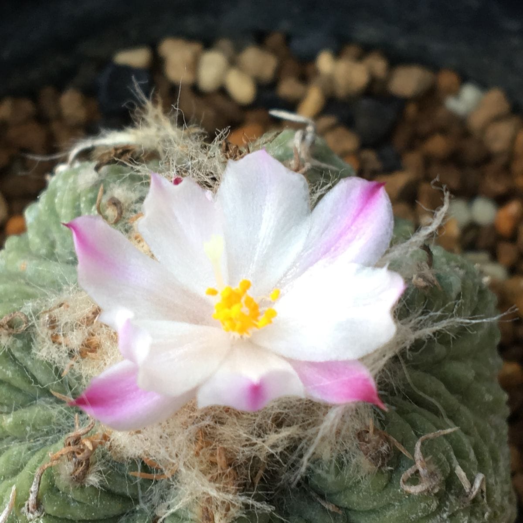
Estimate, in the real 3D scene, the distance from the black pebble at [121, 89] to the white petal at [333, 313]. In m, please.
0.055 m
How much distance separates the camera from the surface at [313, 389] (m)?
0.069 m
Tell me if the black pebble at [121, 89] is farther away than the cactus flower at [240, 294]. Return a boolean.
True
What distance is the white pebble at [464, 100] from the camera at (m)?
0.119 m
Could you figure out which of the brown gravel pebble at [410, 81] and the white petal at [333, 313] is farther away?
The brown gravel pebble
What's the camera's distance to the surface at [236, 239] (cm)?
7.3 cm
